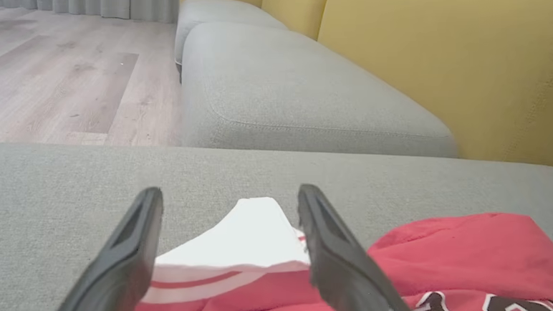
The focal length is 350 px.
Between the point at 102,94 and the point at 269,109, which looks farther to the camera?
the point at 102,94

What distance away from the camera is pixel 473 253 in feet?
0.934

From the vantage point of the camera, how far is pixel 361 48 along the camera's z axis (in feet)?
4.325

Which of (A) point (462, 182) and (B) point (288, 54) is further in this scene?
(B) point (288, 54)

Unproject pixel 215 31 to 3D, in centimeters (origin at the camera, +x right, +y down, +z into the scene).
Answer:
(-23.3, -47.2, 132.0)

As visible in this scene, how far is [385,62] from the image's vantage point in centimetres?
116.2

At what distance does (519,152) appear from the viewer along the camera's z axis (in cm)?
76.7

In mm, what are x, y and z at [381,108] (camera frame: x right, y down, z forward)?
(222, -101, 793)

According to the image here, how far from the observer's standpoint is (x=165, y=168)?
380 millimetres

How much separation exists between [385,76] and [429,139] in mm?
442

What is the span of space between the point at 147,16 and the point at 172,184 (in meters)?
3.644

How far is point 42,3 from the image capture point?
10.291 feet

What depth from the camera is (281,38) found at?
135.3cm

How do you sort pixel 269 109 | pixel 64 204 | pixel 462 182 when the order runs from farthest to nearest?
pixel 269 109, pixel 462 182, pixel 64 204

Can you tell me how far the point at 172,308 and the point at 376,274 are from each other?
0.164 meters

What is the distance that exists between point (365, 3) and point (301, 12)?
0.605 m

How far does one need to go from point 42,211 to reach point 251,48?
0.900 meters

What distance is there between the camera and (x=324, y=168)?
0.450m

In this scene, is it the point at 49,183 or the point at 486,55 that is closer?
the point at 49,183

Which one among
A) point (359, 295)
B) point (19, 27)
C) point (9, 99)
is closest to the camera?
point (359, 295)

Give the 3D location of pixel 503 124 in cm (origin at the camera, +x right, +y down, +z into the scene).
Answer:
(46.1, -6.3, 77.5)

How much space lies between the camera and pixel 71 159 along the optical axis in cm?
36.8

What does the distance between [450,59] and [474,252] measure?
0.745m
